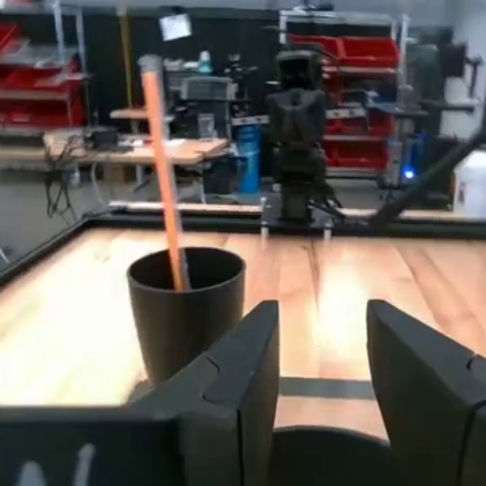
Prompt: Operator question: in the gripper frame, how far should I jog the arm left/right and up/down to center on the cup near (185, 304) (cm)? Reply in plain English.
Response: To center the cup near (185, 304) on the tool axis, the gripper moves 7.0 cm to the left and 6.4 cm down.

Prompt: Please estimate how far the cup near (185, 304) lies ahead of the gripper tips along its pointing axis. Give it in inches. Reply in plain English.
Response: The fingertips would draw even with the cup near (185, 304) after a forward move of 5.3 in.

